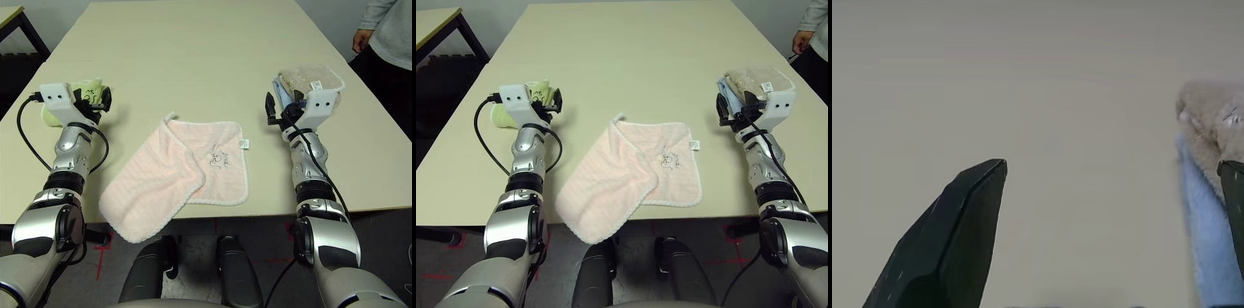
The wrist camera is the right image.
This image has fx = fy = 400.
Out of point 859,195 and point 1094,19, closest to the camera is point 859,195.
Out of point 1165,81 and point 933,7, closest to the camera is point 1165,81.
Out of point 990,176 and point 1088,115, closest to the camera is point 990,176.
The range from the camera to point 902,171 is 0.309 metres.
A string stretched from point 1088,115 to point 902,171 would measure 0.171 metres.
